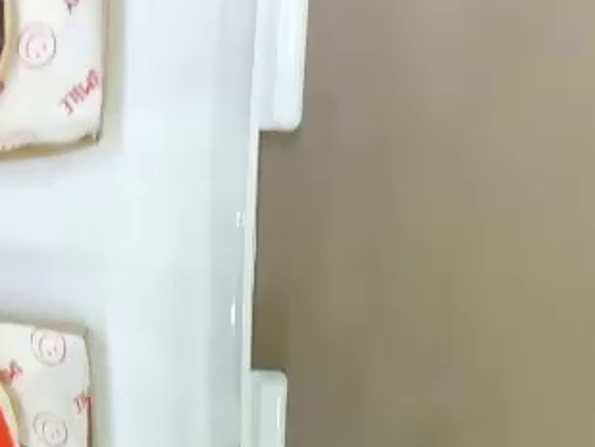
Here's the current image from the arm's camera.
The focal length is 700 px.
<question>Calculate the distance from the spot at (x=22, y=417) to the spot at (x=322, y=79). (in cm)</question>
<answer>The spot at (x=322, y=79) lies at a distance from the spot at (x=22, y=417) of about 20.5 cm.</answer>
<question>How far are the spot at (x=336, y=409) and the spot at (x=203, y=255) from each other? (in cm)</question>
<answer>The spot at (x=336, y=409) and the spot at (x=203, y=255) are 9.4 cm apart.</answer>
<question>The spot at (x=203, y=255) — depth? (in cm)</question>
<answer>The camera is separated from the spot at (x=203, y=255) by 28.7 cm.</answer>
